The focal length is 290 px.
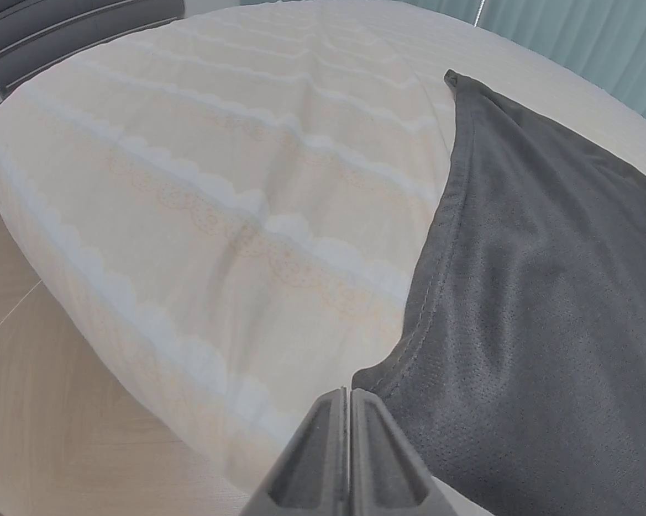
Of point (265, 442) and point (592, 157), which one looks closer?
point (265, 442)

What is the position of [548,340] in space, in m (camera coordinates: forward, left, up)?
(0.110, -0.107, -0.040)

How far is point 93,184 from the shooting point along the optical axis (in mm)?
155

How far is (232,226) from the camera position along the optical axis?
143 mm

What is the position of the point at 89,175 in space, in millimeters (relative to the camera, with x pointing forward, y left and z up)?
(158, 157, 53)

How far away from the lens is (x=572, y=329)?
11.4cm

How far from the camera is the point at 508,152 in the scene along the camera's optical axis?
0.204 metres

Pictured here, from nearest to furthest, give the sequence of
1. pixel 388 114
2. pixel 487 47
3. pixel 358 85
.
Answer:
pixel 388 114 < pixel 358 85 < pixel 487 47

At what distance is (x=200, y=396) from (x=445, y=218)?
155mm

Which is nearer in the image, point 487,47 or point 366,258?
point 366,258

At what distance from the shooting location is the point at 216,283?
0.413ft

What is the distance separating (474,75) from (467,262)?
38.7cm

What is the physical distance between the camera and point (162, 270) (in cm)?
12.8

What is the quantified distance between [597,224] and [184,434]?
298mm

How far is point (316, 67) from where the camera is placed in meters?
0.274

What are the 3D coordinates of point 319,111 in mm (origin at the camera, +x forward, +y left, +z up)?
(216, 4, 119)

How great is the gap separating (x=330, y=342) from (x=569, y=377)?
0.116m

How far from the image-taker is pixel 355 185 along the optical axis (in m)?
0.170

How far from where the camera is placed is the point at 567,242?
14.8cm

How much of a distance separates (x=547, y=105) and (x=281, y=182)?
0.454 m

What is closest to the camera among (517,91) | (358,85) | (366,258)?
(366,258)

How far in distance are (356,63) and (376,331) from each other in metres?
0.319
